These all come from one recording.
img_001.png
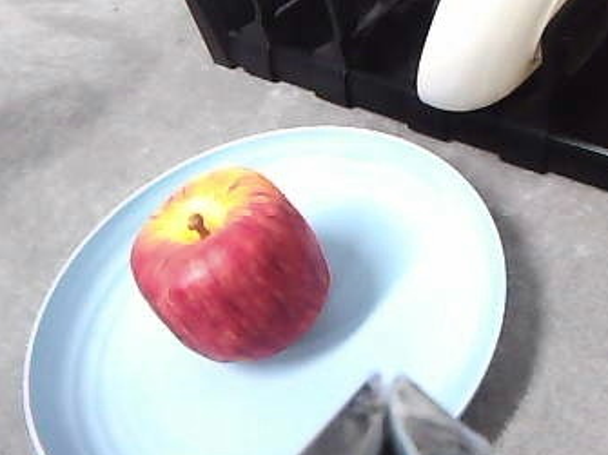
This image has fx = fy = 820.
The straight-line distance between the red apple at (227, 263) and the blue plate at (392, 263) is 0.086 m.
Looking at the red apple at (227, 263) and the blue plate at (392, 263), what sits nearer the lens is the red apple.
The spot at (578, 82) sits 0.380 m from the camera.
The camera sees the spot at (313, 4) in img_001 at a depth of 0.473 m.
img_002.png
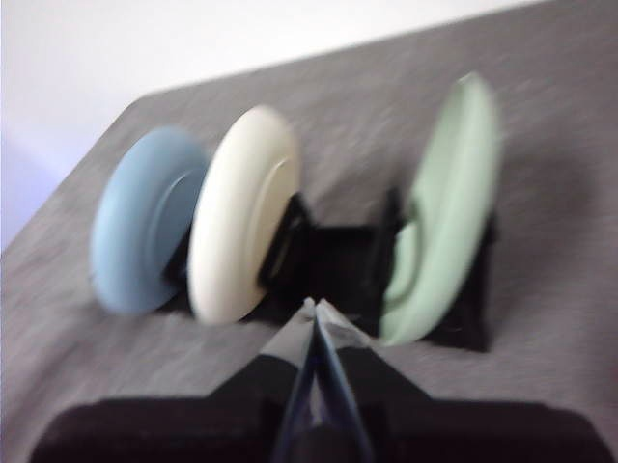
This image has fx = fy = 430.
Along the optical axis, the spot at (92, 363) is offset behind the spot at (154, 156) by 0.101 m.
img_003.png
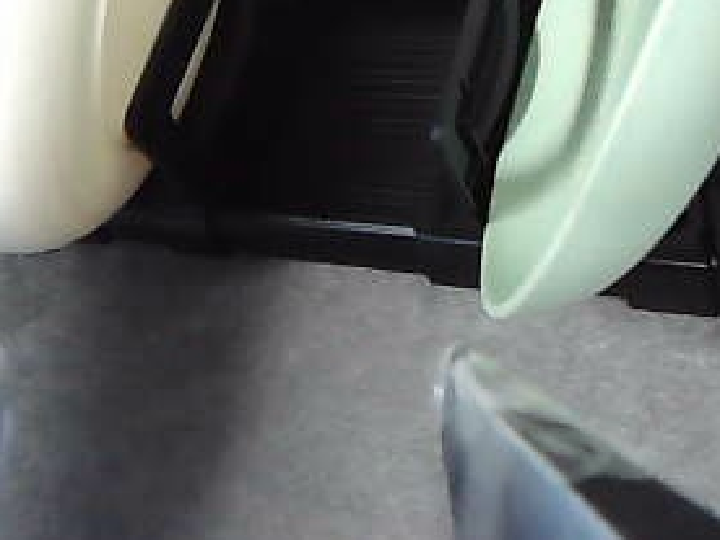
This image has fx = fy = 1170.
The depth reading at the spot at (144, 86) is 0.345 m.
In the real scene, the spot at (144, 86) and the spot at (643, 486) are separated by 0.266 m, point to point.
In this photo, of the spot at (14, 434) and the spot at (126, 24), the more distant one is the spot at (14, 434).
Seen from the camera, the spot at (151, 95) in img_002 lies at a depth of 1.016 m.
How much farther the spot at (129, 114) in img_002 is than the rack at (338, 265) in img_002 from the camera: 0.543 m.
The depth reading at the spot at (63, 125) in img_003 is 0.303 m.
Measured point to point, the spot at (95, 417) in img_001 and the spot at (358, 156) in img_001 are 0.162 m apart.
